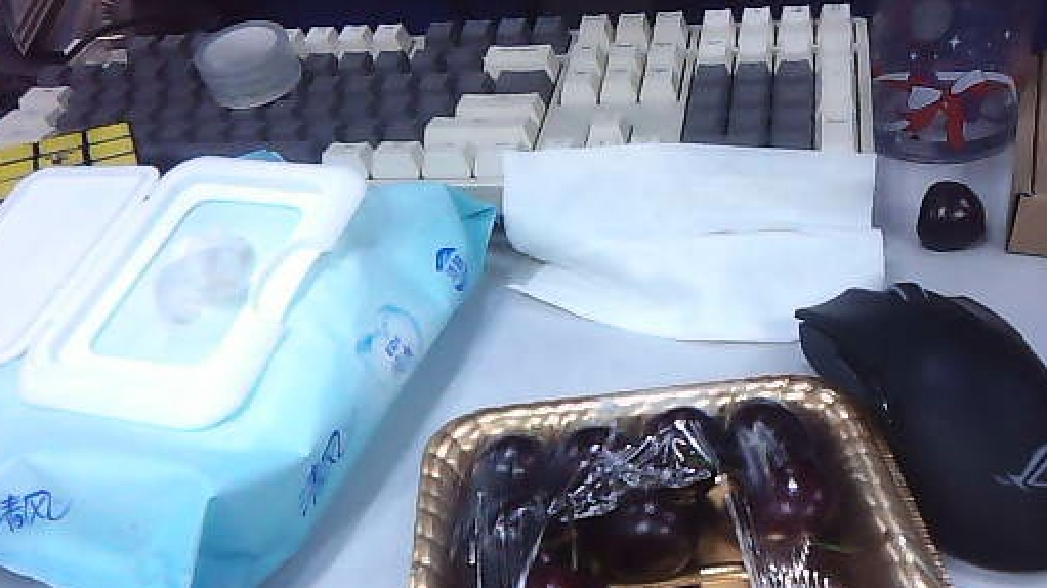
Query: Quick one: tapping the sky blue wet wipes packet located at column 279, row 449 to move it farther from the limp white wet wipe. left or right side, as seen in the image?
Result: Right.
Query: To push the limp white wet wipe off the nearer of the photo's left and right edges, which side of it do I poke, right or left?
Result: Left.
Query: A graduated filter darkens the photo progressively toward its top edge. Which of the limp white wet wipe or the sky blue wet wipes packet located at column 279, row 449 gets darkened more?
Result: The limp white wet wipe.
Query: Would someone who claims the sky blue wet wipes packet located at column 279, row 449 lies right of the image centre be mistaken?
Result: Yes.
